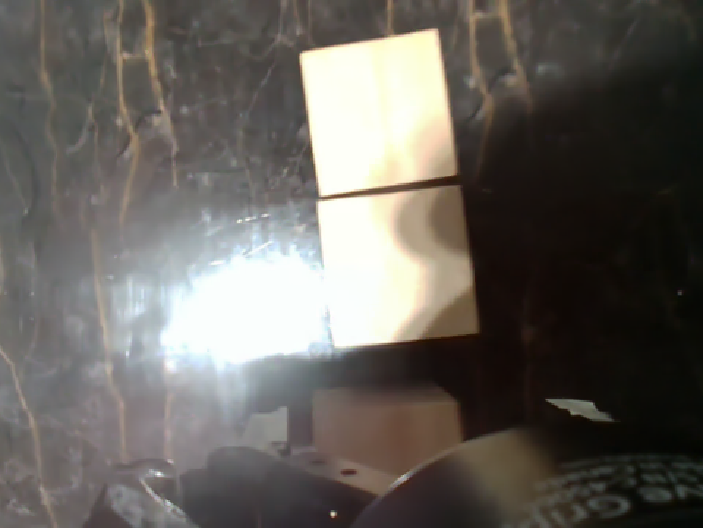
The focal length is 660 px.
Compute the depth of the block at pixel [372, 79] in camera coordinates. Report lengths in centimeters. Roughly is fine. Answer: 23
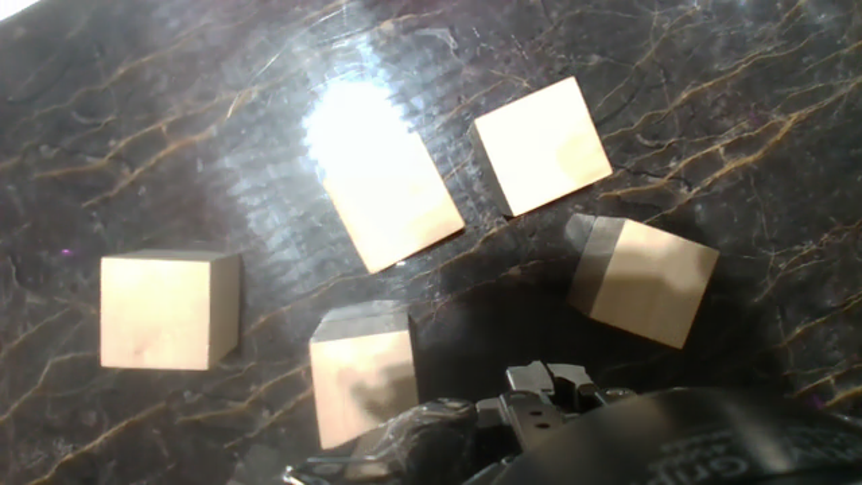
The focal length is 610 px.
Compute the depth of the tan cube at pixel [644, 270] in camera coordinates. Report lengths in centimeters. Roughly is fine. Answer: 29
